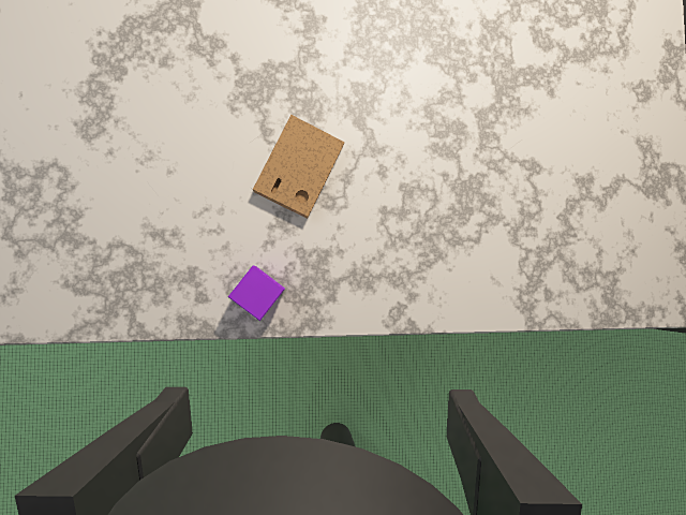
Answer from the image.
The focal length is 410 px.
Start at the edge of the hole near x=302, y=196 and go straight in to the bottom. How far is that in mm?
7
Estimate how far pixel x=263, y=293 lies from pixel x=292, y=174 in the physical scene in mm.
137
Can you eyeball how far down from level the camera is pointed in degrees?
83
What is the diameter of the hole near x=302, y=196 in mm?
15
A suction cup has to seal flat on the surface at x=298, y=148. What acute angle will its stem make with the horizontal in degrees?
90
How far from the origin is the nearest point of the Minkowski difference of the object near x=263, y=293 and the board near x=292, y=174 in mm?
74
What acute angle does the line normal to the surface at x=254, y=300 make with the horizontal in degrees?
90
